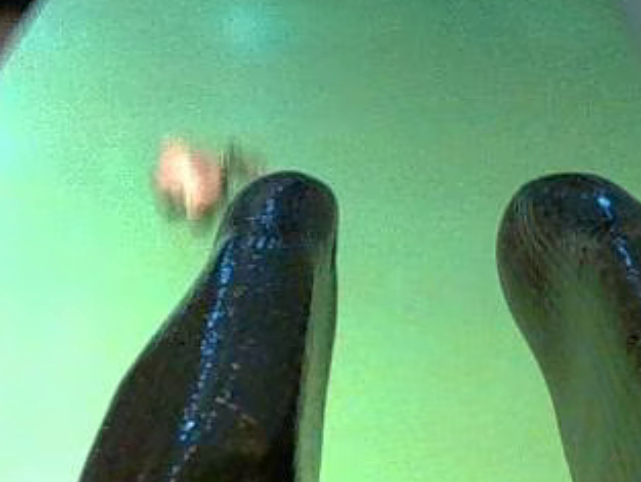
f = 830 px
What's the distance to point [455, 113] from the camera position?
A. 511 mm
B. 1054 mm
A.
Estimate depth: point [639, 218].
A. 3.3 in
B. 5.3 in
A.
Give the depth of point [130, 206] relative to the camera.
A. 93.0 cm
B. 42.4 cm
B.
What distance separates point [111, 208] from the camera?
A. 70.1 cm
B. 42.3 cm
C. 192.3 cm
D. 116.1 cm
B.
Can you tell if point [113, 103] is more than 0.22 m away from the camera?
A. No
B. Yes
B.
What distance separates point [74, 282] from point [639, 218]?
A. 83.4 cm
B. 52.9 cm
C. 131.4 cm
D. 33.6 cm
D.
